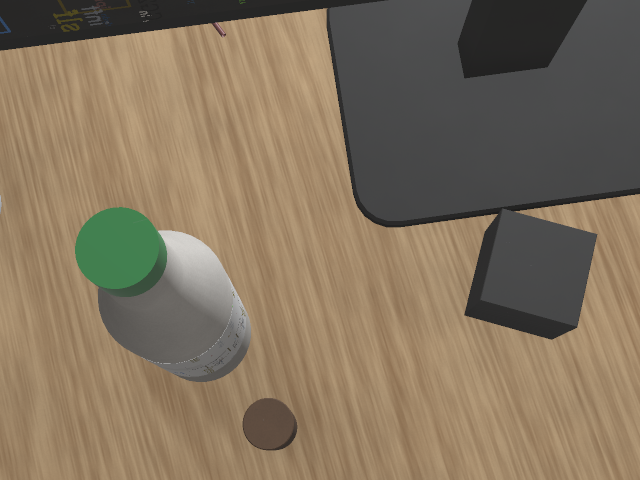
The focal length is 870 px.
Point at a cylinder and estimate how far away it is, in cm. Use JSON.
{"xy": [269, 424], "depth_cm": 45.2}
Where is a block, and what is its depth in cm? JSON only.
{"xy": [531, 275], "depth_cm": 48.6}
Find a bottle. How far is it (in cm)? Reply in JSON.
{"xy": [163, 295], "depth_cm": 34.3}
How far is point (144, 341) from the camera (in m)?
0.380
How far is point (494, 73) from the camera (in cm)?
56.2
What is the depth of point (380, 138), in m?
0.553
